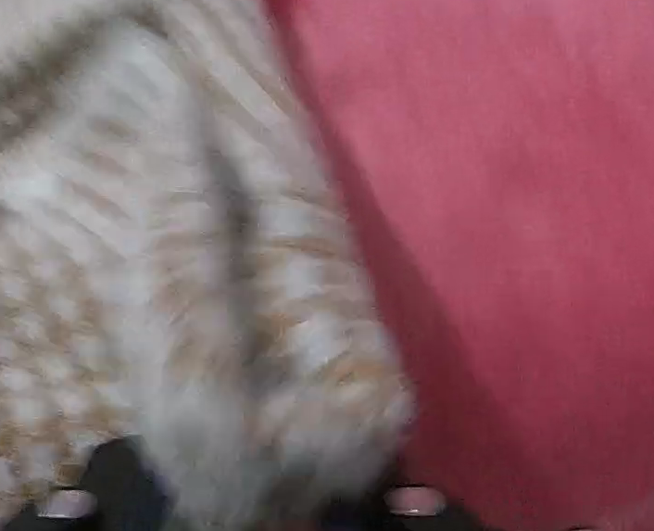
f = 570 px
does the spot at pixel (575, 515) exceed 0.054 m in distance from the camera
Yes.

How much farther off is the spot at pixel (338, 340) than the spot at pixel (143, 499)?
0.028 m.

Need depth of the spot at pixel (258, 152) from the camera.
0.147 m.

